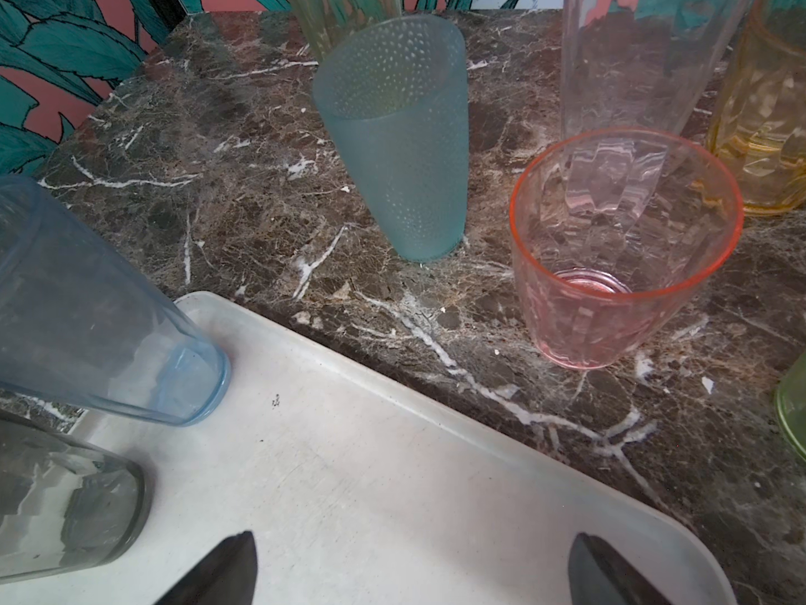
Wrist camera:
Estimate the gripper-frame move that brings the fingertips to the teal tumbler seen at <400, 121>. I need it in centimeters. Left by 0.1 cm; up by 9.5 cm; forward by 13.5 cm.
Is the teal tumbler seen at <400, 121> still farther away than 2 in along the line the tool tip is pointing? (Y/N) Y.
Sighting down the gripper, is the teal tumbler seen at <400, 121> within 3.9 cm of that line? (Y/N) N.
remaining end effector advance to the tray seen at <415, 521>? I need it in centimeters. 7.7 cm.
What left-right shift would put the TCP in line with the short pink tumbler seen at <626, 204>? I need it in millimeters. Right by 111 mm.
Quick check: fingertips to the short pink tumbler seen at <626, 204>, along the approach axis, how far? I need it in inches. 5.2 in.
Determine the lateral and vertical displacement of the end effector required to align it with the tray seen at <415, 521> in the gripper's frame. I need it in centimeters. Right by 0.6 cm; down by 8.2 cm.
